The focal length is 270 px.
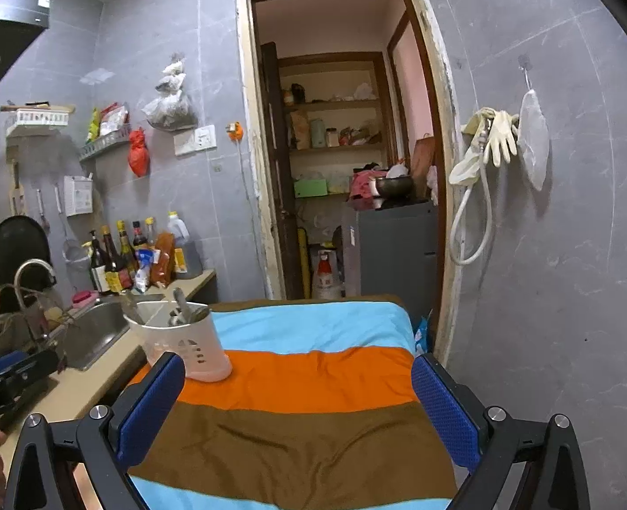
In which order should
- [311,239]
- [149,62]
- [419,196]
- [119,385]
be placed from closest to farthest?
[119,385] < [149,62] < [419,196] < [311,239]

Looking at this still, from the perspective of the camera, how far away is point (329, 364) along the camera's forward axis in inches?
17.65

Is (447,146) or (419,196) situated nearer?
(447,146)

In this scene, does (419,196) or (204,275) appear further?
(419,196)

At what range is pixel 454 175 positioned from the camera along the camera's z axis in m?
0.80

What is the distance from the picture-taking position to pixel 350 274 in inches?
64.39

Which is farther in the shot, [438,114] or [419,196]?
[419,196]

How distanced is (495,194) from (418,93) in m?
0.99

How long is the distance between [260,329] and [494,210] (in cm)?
85.8

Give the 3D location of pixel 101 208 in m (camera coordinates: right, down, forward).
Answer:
(-0.913, -0.223, 0.912)

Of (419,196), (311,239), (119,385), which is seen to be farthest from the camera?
(311,239)

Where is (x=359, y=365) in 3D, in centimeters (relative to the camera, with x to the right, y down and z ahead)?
(8.1, 18.8, 43.6)

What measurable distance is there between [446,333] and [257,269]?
2.812ft

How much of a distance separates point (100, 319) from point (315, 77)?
89.03 inches

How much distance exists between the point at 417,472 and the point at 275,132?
1.74 metres

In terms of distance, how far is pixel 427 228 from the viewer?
1.31 m

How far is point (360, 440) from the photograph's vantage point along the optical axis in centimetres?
27.6

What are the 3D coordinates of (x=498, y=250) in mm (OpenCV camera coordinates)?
(658, -27, 810)

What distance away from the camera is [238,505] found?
0.19 m

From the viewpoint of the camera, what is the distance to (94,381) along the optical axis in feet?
1.22

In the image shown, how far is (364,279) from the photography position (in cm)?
137.8

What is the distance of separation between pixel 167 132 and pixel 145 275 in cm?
54.8

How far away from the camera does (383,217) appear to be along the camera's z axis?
128.6cm
